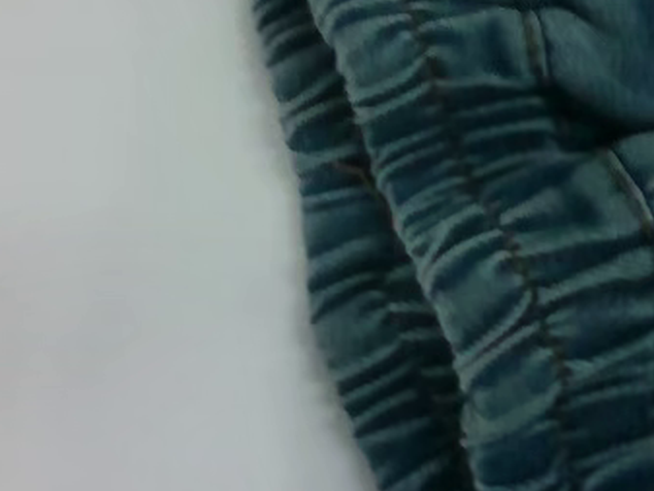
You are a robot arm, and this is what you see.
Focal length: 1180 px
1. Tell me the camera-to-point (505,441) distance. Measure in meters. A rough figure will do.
0.22 meters
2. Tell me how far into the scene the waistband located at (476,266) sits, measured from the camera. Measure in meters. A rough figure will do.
0.22 meters
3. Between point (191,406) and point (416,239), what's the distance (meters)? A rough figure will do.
0.06 meters
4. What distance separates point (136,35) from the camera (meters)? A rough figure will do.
0.26 meters
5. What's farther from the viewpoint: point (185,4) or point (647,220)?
Point (185,4)
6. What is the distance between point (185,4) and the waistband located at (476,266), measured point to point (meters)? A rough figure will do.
0.09 meters
